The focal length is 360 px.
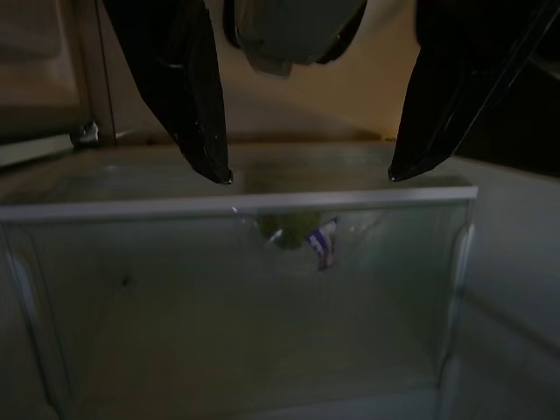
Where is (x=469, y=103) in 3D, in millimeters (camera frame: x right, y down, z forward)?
(40, -22, 75)

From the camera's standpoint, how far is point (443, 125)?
0.082 m

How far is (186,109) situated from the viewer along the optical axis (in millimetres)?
77

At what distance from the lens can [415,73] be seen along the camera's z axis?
0.090 metres

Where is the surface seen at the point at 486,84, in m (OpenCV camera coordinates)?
(0.041, -0.024, 0.071)

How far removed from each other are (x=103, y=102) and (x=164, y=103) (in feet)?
2.074

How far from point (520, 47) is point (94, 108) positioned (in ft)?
2.235

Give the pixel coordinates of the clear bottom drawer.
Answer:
(237, 289)

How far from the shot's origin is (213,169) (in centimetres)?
9.8

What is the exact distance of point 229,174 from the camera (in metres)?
0.113

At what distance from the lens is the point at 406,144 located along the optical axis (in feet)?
0.331

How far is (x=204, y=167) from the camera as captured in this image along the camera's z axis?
0.315 ft

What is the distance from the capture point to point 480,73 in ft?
0.228
